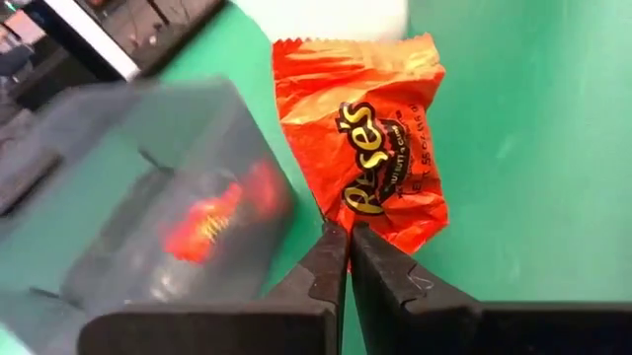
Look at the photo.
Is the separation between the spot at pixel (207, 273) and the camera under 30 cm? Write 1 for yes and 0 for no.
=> 1
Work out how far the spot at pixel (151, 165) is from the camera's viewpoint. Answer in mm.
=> 284 mm
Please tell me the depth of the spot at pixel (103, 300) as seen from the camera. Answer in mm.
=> 115 mm
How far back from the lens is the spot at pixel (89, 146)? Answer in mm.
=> 258 mm
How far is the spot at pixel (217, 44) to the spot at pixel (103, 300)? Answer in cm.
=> 35.0 cm
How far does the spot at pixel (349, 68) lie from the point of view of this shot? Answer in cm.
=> 10.1 cm
